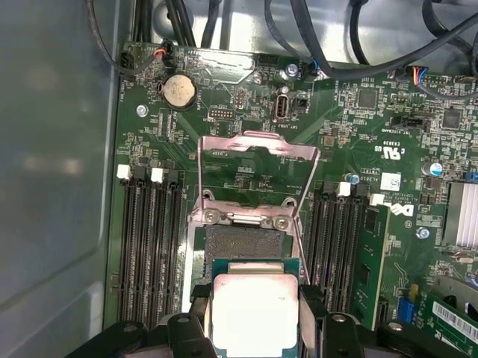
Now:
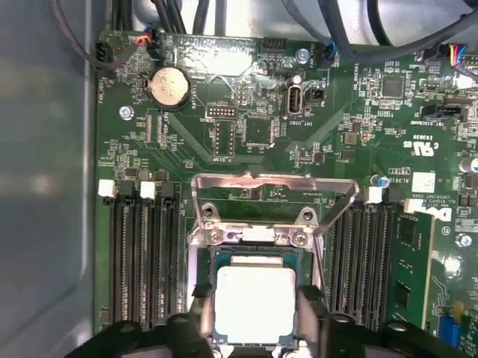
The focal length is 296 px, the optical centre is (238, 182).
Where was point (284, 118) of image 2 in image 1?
[274, 121]
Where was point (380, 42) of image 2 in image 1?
[359, 60]
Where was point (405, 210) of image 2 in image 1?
[370, 203]
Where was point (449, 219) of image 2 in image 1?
[411, 214]
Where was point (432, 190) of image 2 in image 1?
[397, 189]
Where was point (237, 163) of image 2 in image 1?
[233, 157]
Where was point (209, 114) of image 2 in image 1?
[211, 115]
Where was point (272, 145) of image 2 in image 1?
hidden
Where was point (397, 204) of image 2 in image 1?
[364, 198]
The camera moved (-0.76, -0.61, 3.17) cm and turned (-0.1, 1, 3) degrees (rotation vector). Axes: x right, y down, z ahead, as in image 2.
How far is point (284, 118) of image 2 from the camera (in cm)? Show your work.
Match in image 1: (274, 121)
Lens distortion: small
With the camera's turn undone = (274, 121) rotated by (0.1, -1, -3) degrees = (266, 119)
Disparity in x = 266 - 284 = -18 px
Pixels from centre = 266 - 238 = 28 px
Depth = (focal length × move right - pixels from centre × move ahead) / disparity = (296 × (-0.76) - 28 × 3.17) / (-18) = (-224.96 - 88.76) / (-18) = -313.72 / (-18) = 17.4 cm
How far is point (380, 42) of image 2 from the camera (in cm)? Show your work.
Match in image 1: (359, 60)
Lens distortion: small
With the camera's turn undone = (359, 60) rotated by (0.1, -1, -3) degrees = (347, 54)
Disparity in x = 347 - 380 = -33 px
Pixels from centre = 347 - 238 = 109 px
Depth = (focal length × move right - pixels from centre × move ahead) / disparity = (296 × (-0.76) - 109 × 3.17) / (-33) = (-224.96 - 345.53) / (-33) = -570.49 / (-33) = 17.3 cm
